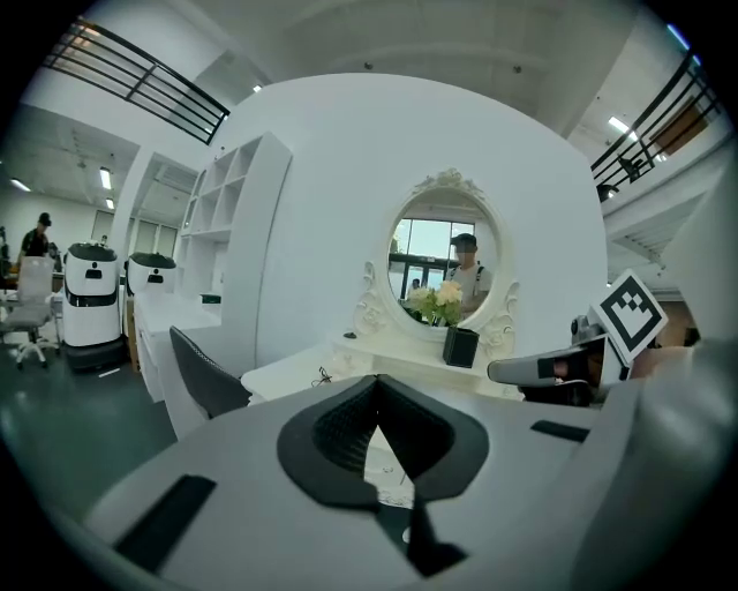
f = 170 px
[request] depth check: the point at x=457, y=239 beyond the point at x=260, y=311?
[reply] No
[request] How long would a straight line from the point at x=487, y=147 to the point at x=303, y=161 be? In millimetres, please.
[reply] Approximately 1057mm.
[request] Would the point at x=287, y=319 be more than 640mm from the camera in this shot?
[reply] Yes
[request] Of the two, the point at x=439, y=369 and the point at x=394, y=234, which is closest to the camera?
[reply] The closer one is the point at x=439, y=369.
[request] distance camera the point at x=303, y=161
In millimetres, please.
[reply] 934mm or so.
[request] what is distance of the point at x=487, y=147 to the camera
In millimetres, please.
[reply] It's roughly 583mm from the lens.
